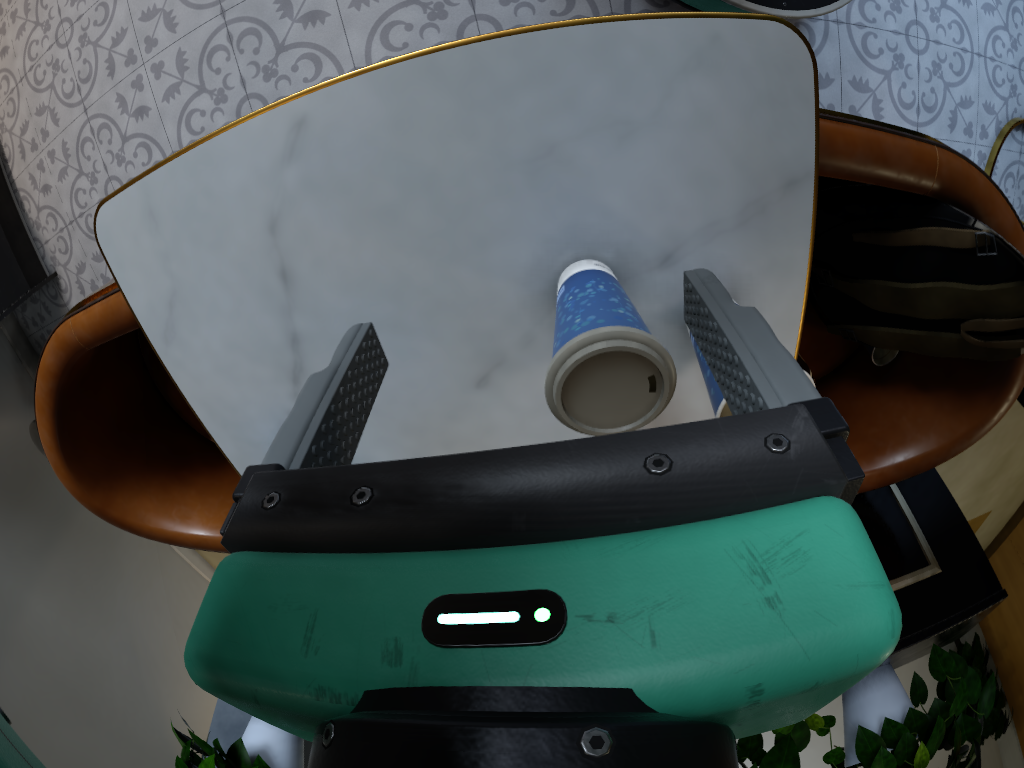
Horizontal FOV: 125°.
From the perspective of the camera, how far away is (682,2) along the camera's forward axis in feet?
2.345

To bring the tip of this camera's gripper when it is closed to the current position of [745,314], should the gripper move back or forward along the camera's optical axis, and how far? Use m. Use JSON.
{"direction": "back", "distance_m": 0.043}

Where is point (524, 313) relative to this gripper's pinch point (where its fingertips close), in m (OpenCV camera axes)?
(0.007, -0.047, 0.301)

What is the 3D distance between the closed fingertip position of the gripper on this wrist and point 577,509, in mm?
104

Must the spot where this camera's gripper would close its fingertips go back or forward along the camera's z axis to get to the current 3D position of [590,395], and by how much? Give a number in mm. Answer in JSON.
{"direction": "forward", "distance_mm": 156}

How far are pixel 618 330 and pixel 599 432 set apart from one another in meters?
0.083

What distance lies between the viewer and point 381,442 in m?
0.583

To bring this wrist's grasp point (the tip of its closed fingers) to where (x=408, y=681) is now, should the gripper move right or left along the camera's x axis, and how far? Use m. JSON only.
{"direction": "left", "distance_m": 0.018}

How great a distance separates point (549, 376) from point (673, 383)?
3.43 inches

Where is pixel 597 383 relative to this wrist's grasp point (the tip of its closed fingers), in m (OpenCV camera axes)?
(0.052, 0.023, 0.149)

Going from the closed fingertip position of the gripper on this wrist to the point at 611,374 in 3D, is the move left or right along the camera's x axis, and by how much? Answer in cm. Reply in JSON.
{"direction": "right", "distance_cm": 6.1}

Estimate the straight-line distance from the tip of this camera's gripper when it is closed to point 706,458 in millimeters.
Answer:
103

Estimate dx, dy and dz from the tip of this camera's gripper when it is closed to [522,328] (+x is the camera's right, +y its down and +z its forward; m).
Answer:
(0.005, -0.033, 0.312)

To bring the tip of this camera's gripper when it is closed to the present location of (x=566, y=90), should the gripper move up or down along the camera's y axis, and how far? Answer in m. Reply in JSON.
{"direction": "up", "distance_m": 0.217}

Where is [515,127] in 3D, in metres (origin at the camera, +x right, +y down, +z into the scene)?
(0.003, -0.214, 0.352)

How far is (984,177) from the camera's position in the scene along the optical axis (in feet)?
1.133

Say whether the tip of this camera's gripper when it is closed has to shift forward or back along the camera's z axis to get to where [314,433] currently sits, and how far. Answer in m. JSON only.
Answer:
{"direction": "back", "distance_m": 0.045}

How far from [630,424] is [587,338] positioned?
81 millimetres

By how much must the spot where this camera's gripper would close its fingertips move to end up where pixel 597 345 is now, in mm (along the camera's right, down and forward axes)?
(49, -1, 130)

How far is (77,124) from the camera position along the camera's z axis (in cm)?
86.6
